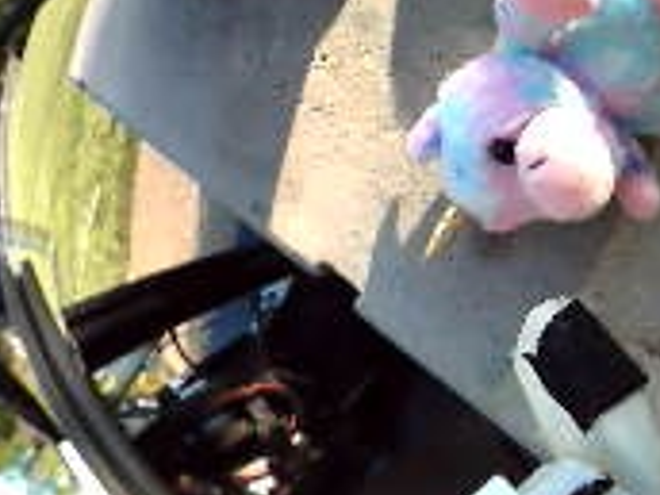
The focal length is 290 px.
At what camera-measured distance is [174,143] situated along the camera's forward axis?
0.292 meters

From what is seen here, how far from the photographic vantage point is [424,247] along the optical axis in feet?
0.597

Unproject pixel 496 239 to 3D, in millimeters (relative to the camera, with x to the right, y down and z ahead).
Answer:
(97, -8, 157)

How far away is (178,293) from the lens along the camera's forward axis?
0.281 meters

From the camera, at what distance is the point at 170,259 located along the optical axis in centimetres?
134.4

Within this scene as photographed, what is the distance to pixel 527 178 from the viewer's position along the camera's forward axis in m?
0.084

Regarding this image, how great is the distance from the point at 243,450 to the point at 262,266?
285mm

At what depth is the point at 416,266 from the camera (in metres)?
0.187

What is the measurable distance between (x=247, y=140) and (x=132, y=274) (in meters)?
1.841

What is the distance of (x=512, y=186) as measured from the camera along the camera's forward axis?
0.335 feet

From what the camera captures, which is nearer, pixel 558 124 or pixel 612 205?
pixel 558 124

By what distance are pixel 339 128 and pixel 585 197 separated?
6.08 inches

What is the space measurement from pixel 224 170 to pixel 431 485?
1140mm

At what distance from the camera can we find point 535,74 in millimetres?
81

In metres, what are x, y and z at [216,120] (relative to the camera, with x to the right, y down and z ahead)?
(-0.101, -0.115, 0.252)

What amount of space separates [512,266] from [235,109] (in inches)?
9.40

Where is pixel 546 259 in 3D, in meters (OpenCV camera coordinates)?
(0.123, 0.001, 0.142)

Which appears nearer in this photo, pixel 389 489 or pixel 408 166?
pixel 408 166

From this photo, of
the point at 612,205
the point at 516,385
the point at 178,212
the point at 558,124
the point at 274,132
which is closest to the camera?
the point at 558,124

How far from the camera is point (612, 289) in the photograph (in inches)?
4.75

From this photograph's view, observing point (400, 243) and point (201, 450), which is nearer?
point (400, 243)

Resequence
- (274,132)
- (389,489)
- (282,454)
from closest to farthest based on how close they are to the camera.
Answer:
(274,132)
(282,454)
(389,489)

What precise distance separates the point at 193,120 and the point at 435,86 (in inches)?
8.69
